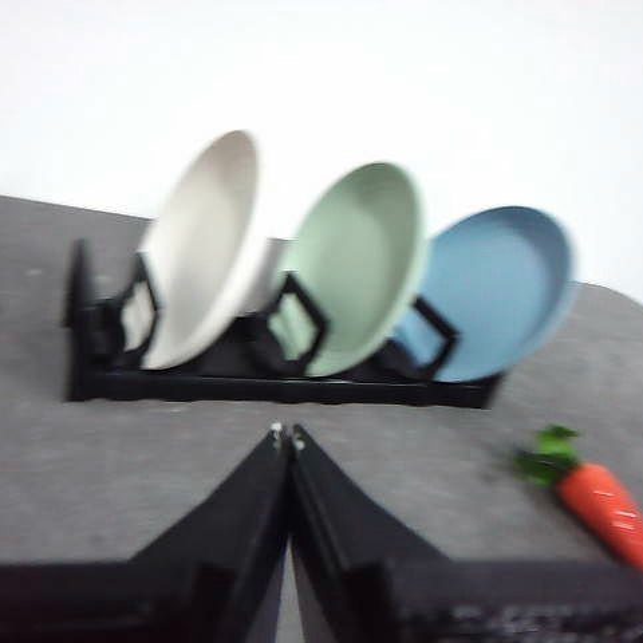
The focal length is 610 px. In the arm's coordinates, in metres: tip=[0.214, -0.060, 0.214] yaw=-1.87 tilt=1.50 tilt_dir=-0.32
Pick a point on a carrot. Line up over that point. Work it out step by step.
Carrot: pixel (612, 516)
Where the gripper would land: below the picture
Offset right in the picture ≈ 0.309 m
Offset up in the picture ≈ 0.267 m
Picture right, in the arm's axes = (cos(yaw), sin(yaw)) = (cos(-1.87), sin(-1.87)) = (-0.295, -0.956)
Picture up, in the arm's axes = (-sin(yaw), cos(yaw)) = (0.956, -0.295)
Move = offset right × picture right + offset up × picture up = 0.309 × (-0.295, -0.956) + 0.267 × (0.956, -0.295) = (0.164, -0.374) m
Goal = tip + move = (0.214, -0.060) + (0.164, -0.374) = (0.378, -0.434) m
Length of the move = √(0.164² + (-0.374)²) = 0.408 m
Already lined up (within 0.02 m)? 0.408 ≥ 0.02, so no
